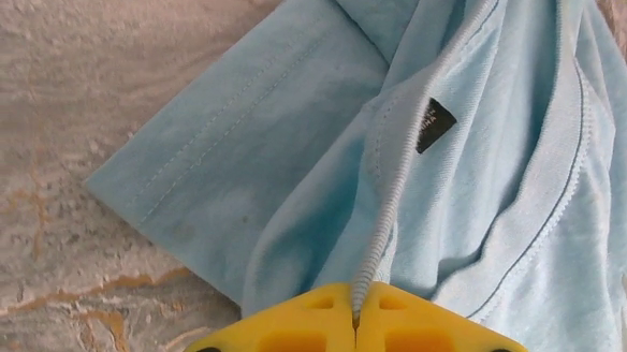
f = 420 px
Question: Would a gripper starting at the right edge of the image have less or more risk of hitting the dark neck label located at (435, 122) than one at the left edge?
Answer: more

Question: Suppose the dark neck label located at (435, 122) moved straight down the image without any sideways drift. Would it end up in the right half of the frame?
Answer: yes

